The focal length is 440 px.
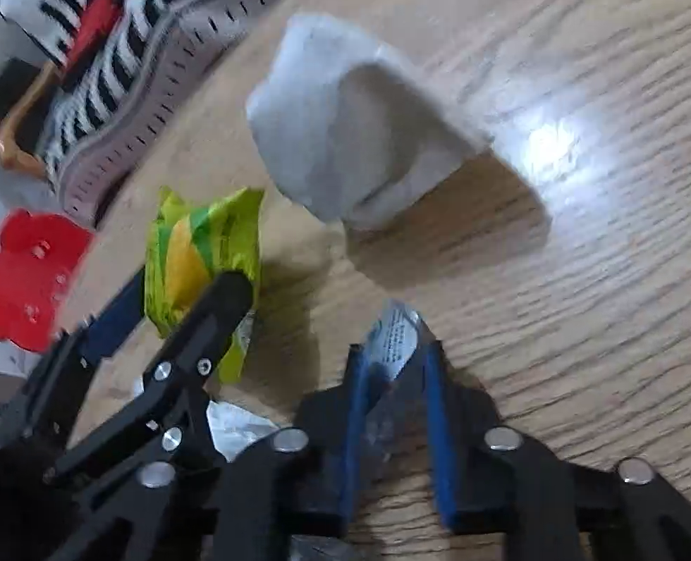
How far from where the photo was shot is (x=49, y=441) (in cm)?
14.0

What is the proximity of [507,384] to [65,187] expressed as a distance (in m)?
1.020

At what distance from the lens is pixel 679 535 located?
0.152 ft

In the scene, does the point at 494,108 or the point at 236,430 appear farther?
the point at 236,430

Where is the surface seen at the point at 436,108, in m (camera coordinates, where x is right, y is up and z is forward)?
(0.024, 0.047, 0.110)

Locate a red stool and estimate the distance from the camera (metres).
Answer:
(31, 278), 0.848 metres

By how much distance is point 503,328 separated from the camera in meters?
0.128

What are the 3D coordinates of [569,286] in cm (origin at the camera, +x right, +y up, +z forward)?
(6.6, -0.2, 11.6)

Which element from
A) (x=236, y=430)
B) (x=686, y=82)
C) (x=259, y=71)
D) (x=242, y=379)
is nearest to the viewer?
(x=686, y=82)

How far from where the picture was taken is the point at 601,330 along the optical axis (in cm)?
10.7

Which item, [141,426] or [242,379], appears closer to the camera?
[141,426]

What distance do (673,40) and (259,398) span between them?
22.8 cm

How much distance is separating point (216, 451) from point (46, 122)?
48.60 inches

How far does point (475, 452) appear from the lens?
7.6 centimetres

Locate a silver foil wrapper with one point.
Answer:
(394, 330)

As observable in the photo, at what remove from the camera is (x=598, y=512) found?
6.0 centimetres

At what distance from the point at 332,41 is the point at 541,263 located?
0.299 feet

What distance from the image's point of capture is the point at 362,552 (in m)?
0.142

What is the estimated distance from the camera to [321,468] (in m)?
0.078
